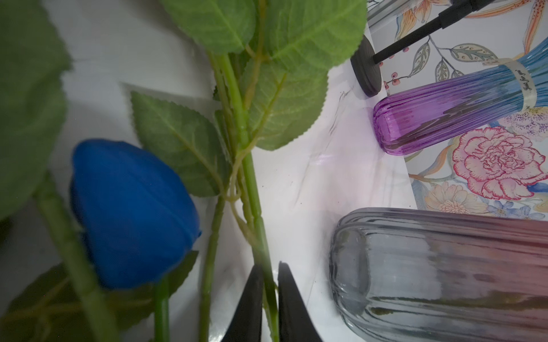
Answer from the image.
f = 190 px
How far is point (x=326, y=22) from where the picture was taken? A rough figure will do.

It's about 3 in away.

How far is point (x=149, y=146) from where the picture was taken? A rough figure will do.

It's about 3 in away.

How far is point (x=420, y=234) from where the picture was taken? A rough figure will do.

It's about 5 in away.

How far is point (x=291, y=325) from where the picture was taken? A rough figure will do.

It's about 2 in away.

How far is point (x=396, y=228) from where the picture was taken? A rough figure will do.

It's about 6 in away.

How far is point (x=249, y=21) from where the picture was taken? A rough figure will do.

It's about 3 in away.

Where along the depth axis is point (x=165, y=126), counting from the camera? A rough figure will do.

The depth is 3 in.

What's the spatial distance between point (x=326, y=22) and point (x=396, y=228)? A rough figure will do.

Somewhere around 5 in.

